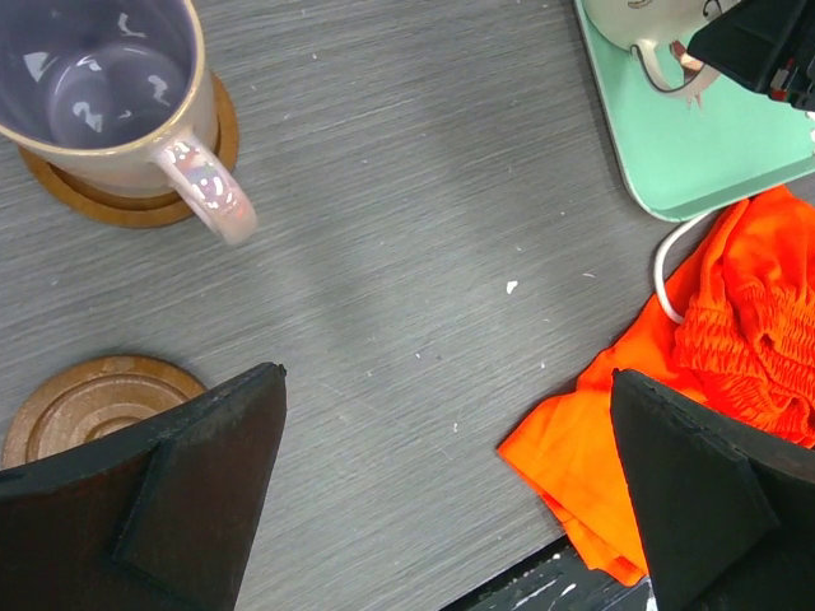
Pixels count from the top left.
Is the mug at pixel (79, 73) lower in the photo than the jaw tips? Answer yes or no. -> No.
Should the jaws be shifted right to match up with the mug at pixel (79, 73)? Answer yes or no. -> No.
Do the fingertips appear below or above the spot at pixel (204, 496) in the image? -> Above.
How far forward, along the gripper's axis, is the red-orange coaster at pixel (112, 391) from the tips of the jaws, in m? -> 0.076 m.
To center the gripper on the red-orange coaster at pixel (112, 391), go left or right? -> Left.
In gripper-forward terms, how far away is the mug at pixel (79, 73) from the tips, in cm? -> 20.8 cm.
